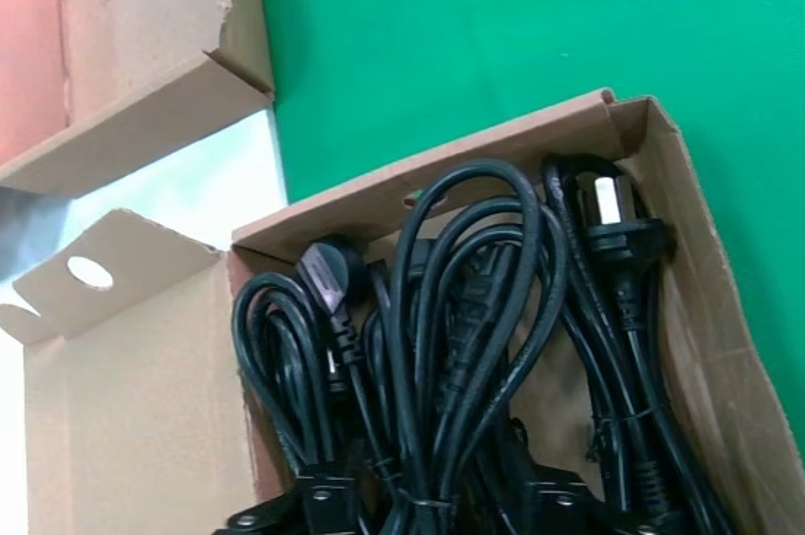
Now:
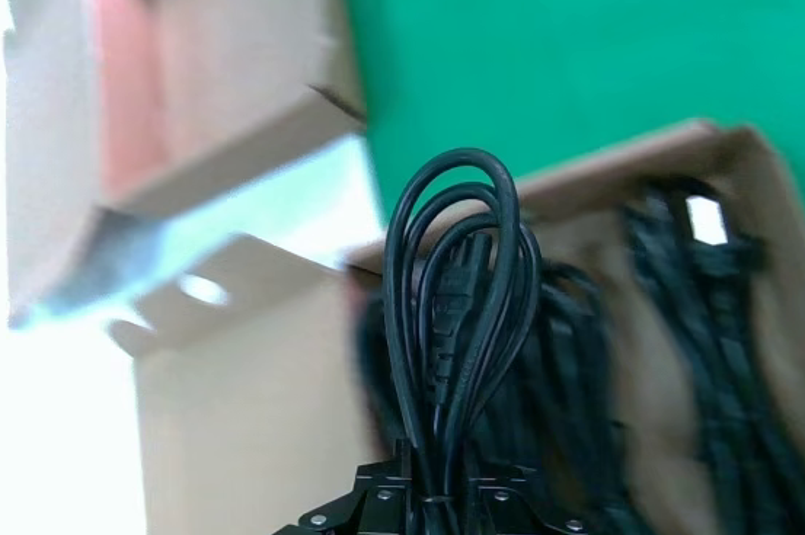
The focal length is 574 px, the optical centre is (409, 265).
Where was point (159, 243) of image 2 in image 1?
[59, 225]
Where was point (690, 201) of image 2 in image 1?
[592, 180]
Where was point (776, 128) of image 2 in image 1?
[689, 107]
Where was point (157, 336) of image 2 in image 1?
[46, 322]
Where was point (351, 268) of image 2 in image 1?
[238, 248]
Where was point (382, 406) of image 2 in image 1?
[267, 399]
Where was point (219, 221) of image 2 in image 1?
[120, 200]
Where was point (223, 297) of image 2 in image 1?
[108, 280]
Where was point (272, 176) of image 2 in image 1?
[177, 152]
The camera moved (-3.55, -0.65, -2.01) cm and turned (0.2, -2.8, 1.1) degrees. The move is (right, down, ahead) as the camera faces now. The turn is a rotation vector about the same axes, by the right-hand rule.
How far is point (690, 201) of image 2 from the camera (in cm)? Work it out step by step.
In image 1: (592, 180)
Lens distortion: small
Without the rotation = (592, 180) rotated by (-0.2, 2.8, -1.1) degrees = (622, 177)
Disparity in x = 622 − 690 = -68 px
Pixels from centre = 622 − 409 = 213 px
Depth = (focal length × move right − pixels from centre × move ahead) ÷ disparity = (574 × (-3.55) − 213 × (-2.01)) ÷ (-68) = (-2037.7 − (-428.13)) ÷ (-68) = -1609.57 ÷ (-68) = 23.7 cm
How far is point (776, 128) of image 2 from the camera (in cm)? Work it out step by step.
In image 1: (689, 107)
Lens distortion: small
Without the rotation = (689, 107) rotated by (-0.2, 2.8, -1.1) degrees = (721, 99)
Disparity in x = 721 − 776 = -55 px
Pixels from centre = 721 − 409 = 312 px
Depth = (focal length × move right − pixels from centre × move ahead) ÷ disparity = (574 × (-3.55) − 312 × (-2.01)) ÷ (-55) = (-2037.7 − (-627.12)) ÷ (-55) = -1410.58 ÷ (-55) = 25.6 cm
